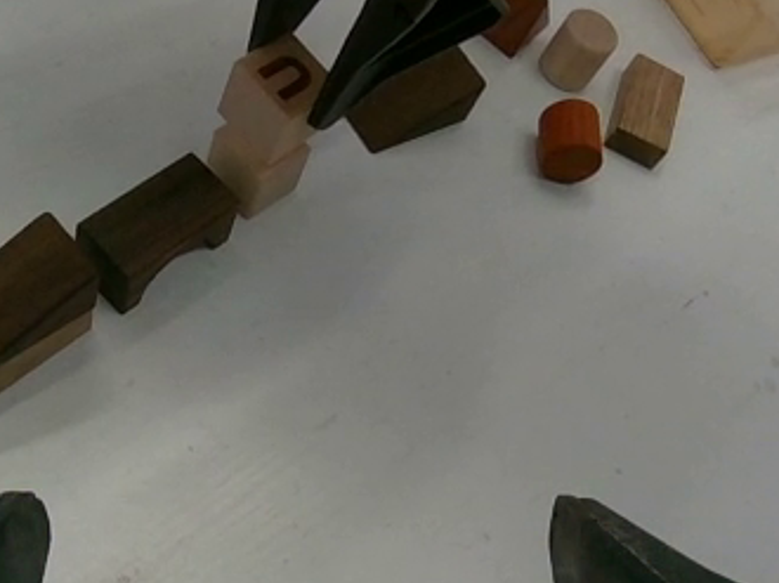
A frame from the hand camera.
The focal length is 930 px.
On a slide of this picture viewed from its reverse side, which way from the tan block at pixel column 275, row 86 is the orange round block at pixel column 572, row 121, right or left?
Left.

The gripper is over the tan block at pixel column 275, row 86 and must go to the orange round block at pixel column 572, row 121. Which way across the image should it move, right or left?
Right.

